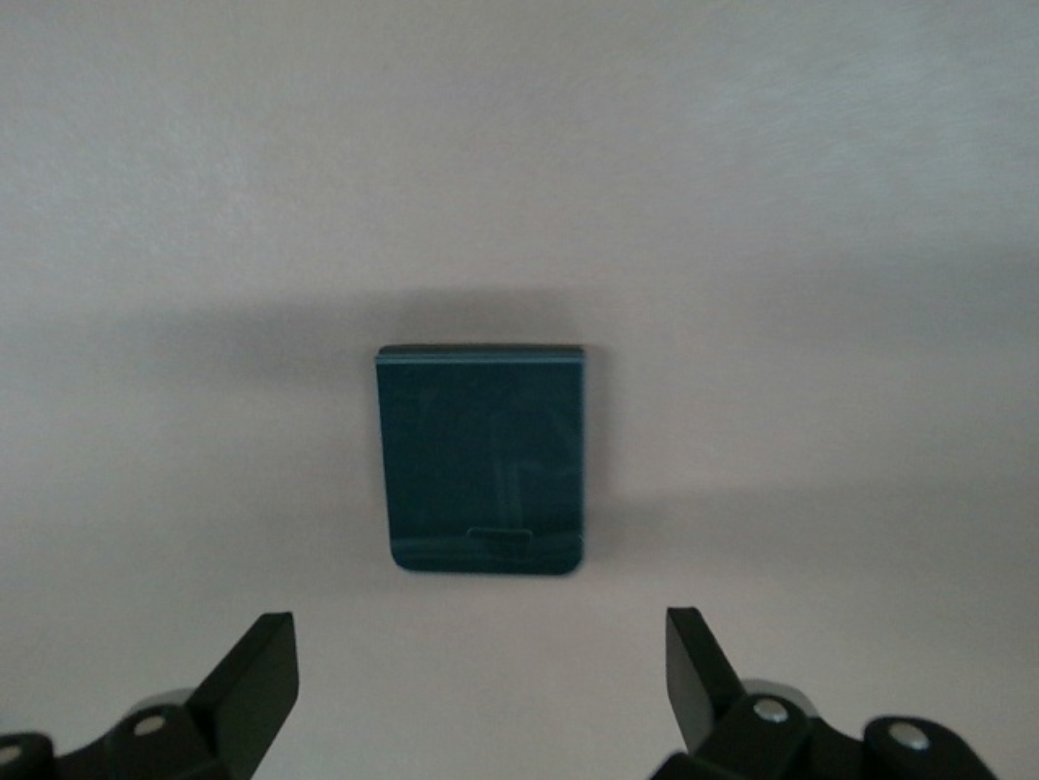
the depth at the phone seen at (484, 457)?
Estimated at 20.9 cm.
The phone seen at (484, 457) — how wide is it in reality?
It measures about 6.7 cm.
